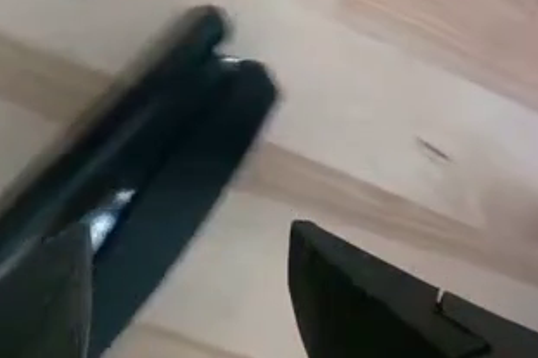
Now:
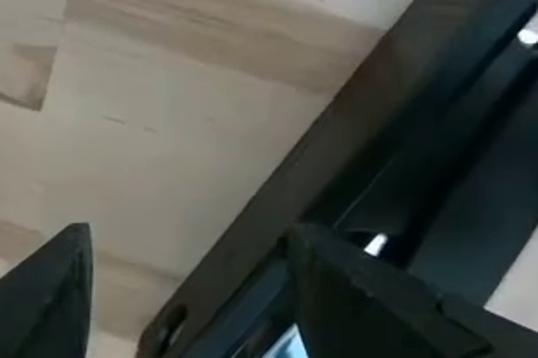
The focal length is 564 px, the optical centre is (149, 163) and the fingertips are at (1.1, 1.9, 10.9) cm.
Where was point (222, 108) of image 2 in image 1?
out of view
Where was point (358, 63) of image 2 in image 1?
[91, 99]
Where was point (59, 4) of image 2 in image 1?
out of view
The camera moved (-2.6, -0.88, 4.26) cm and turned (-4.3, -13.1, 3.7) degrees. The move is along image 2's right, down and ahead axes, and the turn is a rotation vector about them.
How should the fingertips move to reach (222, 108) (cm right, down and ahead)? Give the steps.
Same point in image 1: out of view, so can't triangulate
Depth by eye: about 14.1 cm
Right of the camera = (x - centre x) * depth / focal length = (222 - 149) * 14.1 / 564 = 1.8 cm
Down from the camera = (y - centre y) * depth / focal length = (108 - 163) * 14.1 / 564 = -1.4 cm
From the fingertips = (right, down, depth) - fingertips = (1.8, -1.4, 14.1) - (1.1, 1.9, 10.9) = (0.7, -3.3, 3.2) cm
Would the fingertips close on that exact spot? no
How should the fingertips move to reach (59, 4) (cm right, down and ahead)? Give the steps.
Same point in image 1: out of view, so can't triangulate
Depth by eye: about 13.9 cm
Right of the camera = (x - centre x) * depth / focal length = (59 - 149) * 13.9 / 564 = -2.2 cm
Down from the camera = (y - centre y) * depth / focal length = (4 - 163) * 13.9 / 564 = -3.9 cm
From the fingertips = (right, down, depth) - fingertips = (-2.2, -3.9, 13.9) - (1.1, 1.9, 10.9) = (-3.3, -5.8, 3.0) cm
Would the fingertips close on that exact spot? no
